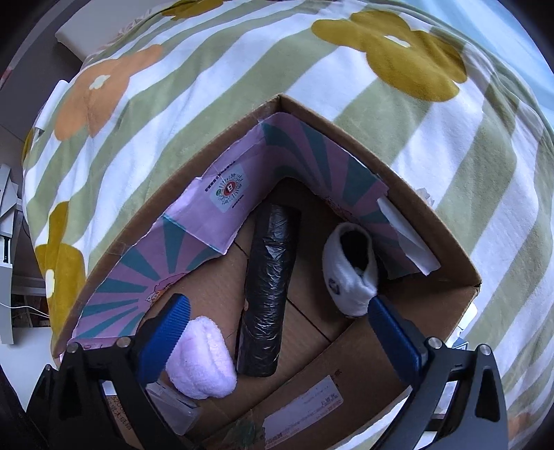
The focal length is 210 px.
(1) From the viewpoint of this shot, is the point at [382, 268] under 0.26 m away? Yes or no?
Solution: Yes.
(2) the depth at the point at [369, 242] (m)? Digits only.
Solution: 0.147
(3) Tell me the distance from the camera to the point at [416, 204]. Give it in m. Digits only.
Solution: 0.091
(4) Give the 3D distance separating the point at [305, 63] and the point at [416, 204]. Give it in m. Digits only.
Solution: 0.219
(5) Please compute the straight-line distance between the point at [430, 92] and the point at [382, 268]. Give it in m. Digits only.
Solution: 0.220
(6) In the actual world, the point at [369, 242] is how far from the point at [175, 152] (m)? Digits only.
Solution: 0.224
(7) Out of the point at [175, 152] and the point at [402, 157], which one is the farther away?
Solution: point at [175, 152]
